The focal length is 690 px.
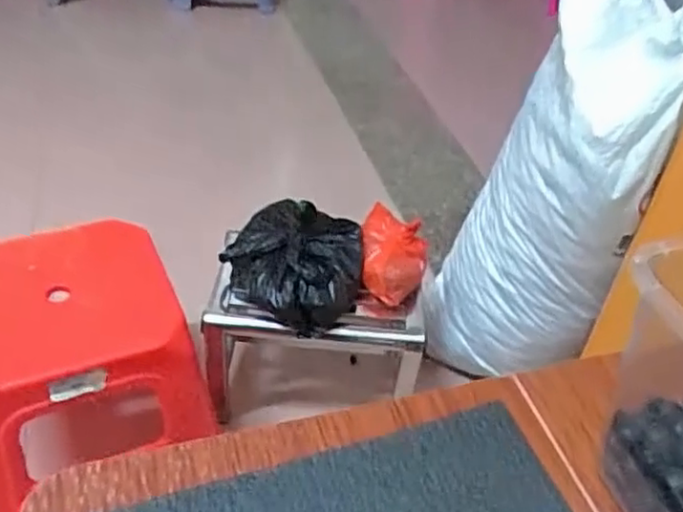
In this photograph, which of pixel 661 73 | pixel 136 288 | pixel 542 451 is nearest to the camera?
pixel 542 451

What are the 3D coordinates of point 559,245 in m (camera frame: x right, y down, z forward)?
(0.262, -0.012, 0.810)

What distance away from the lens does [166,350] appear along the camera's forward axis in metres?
0.794

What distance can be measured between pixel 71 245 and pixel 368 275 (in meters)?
0.377

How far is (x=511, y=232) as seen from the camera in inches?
35.30

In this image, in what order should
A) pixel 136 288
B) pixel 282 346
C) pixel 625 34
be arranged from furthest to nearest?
pixel 282 346
pixel 136 288
pixel 625 34

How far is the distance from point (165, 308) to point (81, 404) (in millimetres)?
141

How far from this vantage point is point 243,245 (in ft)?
3.070

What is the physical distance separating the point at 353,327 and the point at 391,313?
0.063 m

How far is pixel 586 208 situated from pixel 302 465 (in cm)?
48.9

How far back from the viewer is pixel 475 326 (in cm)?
101.3

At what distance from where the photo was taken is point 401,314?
95.4 centimetres

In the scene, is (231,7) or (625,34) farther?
(231,7)

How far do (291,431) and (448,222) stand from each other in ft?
3.915

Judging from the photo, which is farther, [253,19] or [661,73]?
[253,19]

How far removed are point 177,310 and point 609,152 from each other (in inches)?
20.00

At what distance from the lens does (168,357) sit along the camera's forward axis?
80.2 cm

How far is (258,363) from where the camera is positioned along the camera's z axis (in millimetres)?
1170

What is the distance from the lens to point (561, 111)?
72.3 centimetres

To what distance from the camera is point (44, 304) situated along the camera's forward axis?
829mm

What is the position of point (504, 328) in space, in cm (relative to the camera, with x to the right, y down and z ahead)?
(23.4, 10.3, 96.5)

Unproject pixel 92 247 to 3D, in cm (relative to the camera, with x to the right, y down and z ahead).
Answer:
(-30.9, -1.0, 87.9)
